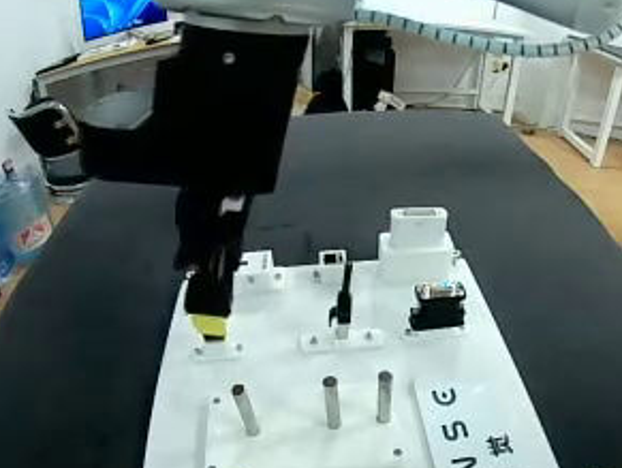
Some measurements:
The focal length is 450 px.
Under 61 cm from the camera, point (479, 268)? Yes.
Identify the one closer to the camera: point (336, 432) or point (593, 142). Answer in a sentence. Point (336, 432) sits closer.
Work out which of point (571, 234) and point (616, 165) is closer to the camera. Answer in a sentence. Point (571, 234) is nearer.
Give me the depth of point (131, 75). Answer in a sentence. The depth is 285.4 cm.
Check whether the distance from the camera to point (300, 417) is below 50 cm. Yes.
